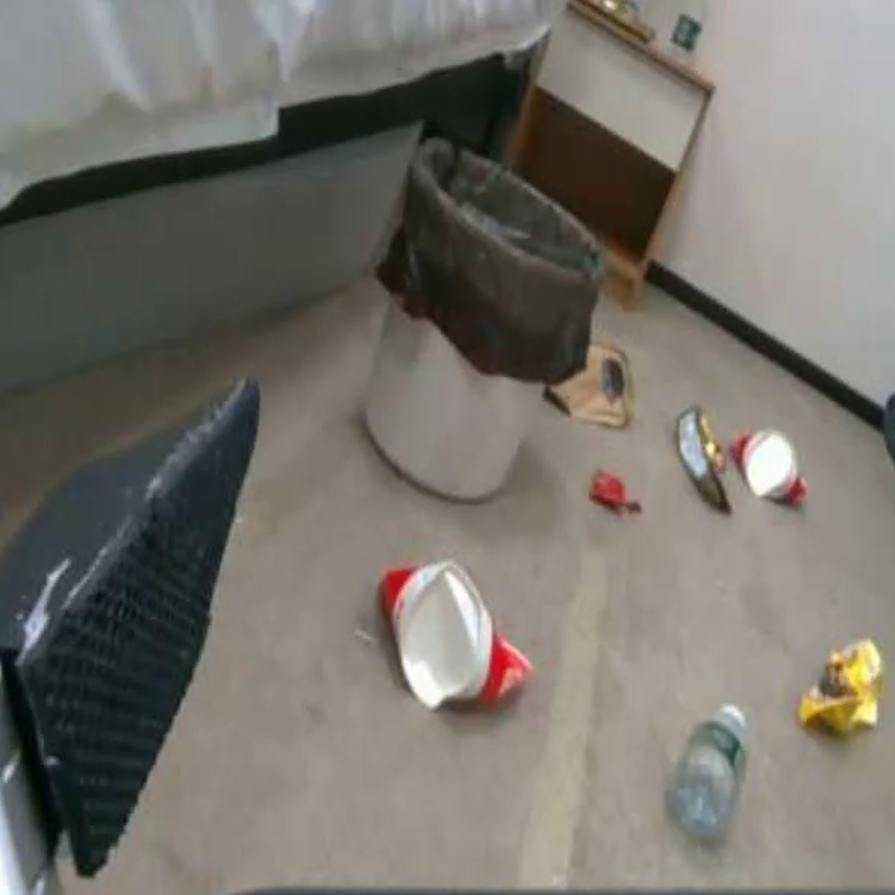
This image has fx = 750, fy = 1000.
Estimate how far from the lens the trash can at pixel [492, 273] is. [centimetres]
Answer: Roughly 78.1 centimetres
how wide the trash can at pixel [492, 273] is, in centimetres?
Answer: Roughly 22.9 centimetres
